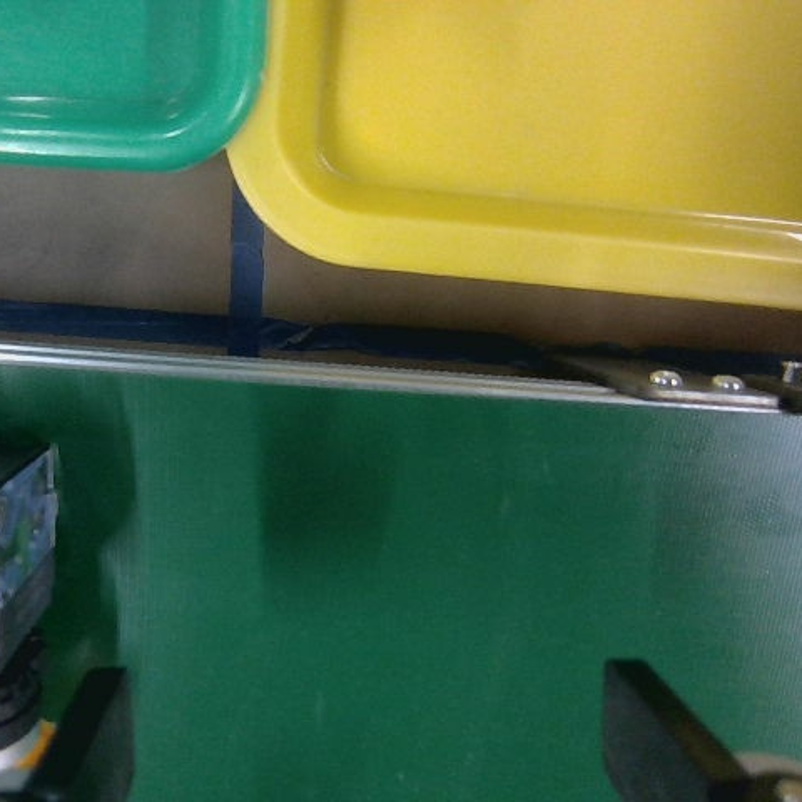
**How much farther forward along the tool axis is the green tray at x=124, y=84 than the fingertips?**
Still 3 in.

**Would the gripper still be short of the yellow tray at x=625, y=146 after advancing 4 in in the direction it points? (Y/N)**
N

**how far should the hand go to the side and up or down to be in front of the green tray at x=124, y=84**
That's 2 in to the left and 5 in up.

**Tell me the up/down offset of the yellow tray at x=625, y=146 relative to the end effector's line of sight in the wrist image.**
Jog 5 in up.

